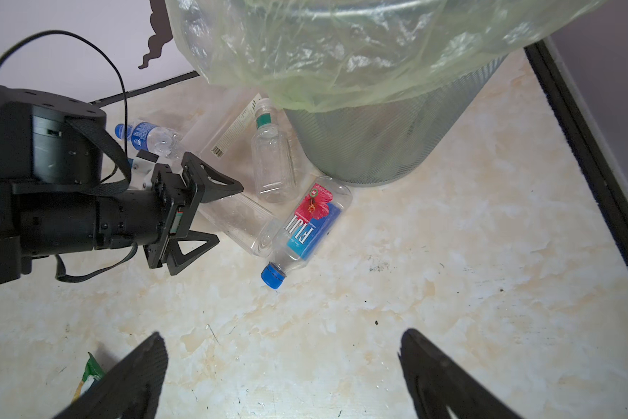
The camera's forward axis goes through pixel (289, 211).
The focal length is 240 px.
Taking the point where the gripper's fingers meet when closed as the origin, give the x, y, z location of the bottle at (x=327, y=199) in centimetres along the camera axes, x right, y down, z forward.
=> (6.1, -5.9, 22.7)
